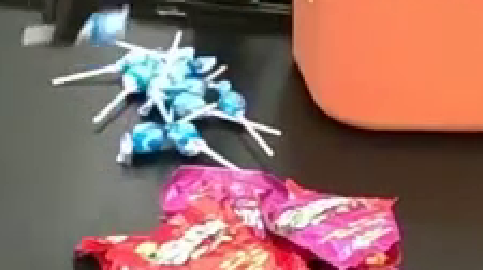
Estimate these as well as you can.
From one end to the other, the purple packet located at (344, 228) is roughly 7 centimetres.
